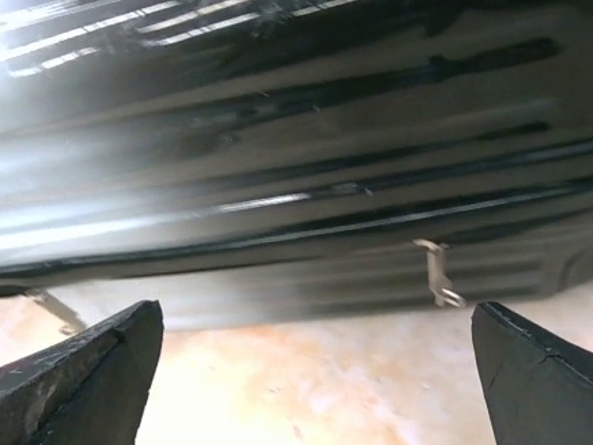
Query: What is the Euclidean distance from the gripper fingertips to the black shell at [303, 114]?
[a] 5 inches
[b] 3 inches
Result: b
